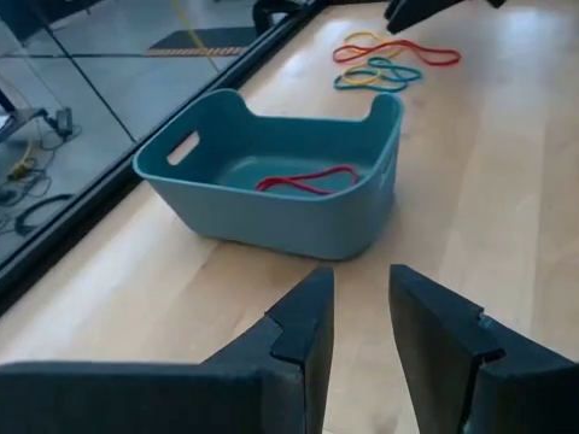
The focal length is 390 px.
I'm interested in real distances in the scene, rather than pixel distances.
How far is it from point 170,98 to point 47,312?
2.688 metres

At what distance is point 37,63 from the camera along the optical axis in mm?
3597

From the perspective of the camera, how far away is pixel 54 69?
142.27 inches

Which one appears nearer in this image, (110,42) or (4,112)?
(4,112)

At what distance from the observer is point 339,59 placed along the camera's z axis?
1.411 feet

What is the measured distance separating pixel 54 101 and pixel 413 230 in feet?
11.083

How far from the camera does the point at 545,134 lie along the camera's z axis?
0.261 metres

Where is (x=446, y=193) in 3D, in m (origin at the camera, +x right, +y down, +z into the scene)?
(0.102, -0.015, 0.245)

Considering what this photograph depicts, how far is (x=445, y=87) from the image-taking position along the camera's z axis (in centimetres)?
33.7

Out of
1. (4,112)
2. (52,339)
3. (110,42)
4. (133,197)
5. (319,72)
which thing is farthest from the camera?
(110,42)

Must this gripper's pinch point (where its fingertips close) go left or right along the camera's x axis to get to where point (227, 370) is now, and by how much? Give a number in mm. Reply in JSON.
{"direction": "left", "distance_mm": 26}

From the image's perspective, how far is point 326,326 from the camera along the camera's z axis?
79 mm

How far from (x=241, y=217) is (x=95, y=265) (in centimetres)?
12.5

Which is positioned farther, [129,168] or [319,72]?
[319,72]

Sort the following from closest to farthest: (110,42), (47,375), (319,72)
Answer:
(47,375) → (319,72) → (110,42)

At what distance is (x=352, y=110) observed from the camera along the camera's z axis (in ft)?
1.142

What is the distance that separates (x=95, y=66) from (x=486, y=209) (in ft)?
13.152

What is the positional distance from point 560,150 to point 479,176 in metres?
0.060

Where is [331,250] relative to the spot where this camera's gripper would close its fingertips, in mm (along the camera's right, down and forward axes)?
(3, -2, 107)

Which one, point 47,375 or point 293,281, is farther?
point 293,281

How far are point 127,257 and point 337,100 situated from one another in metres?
0.225

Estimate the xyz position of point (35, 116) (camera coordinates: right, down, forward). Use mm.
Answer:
(-1576, -629, 2588)

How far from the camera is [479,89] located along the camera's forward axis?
32.3 cm

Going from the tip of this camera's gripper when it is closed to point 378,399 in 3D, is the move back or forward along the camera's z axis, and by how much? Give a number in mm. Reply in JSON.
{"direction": "forward", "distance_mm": 59}

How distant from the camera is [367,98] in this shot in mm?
356

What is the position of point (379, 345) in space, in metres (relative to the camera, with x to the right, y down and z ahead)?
(0.044, 0.062, 0.184)

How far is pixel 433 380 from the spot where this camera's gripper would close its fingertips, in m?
0.036
